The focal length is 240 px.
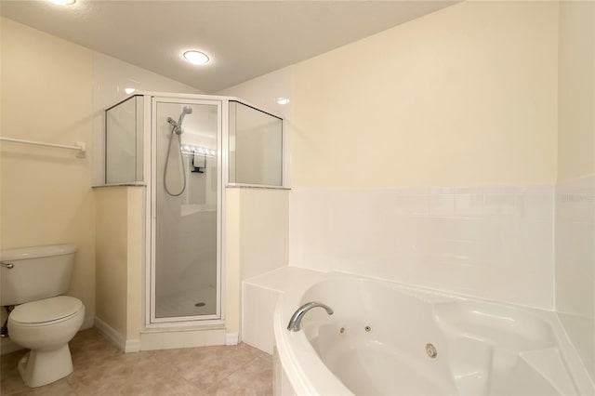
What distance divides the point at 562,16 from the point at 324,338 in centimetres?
203

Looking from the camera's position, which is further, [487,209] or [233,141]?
[233,141]

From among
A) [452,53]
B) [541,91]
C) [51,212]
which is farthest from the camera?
[51,212]

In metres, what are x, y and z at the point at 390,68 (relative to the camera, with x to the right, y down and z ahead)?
(0.67, -0.92, 1.72)

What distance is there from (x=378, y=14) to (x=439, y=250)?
5.19 ft

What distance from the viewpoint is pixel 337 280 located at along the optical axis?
168cm

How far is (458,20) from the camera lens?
1490 millimetres

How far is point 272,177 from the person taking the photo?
7.26 ft

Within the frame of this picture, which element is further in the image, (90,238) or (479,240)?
(90,238)

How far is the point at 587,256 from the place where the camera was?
85 centimetres

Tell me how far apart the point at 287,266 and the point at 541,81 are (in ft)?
6.74

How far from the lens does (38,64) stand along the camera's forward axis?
177cm

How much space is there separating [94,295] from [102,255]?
0.39 m

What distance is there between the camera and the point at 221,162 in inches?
73.5

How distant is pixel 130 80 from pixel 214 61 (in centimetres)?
78

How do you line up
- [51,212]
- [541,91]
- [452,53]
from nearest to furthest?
1. [541,91]
2. [452,53]
3. [51,212]

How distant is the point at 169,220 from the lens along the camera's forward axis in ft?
6.15

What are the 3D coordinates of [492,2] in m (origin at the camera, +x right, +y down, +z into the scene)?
(1.12, -1.13, 1.39)

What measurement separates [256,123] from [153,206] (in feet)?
3.47

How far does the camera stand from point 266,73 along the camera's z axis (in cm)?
236

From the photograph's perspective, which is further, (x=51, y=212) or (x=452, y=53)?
(x=51, y=212)

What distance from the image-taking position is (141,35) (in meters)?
1.80

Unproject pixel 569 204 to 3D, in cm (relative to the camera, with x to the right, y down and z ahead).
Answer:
(116, 3, 103)
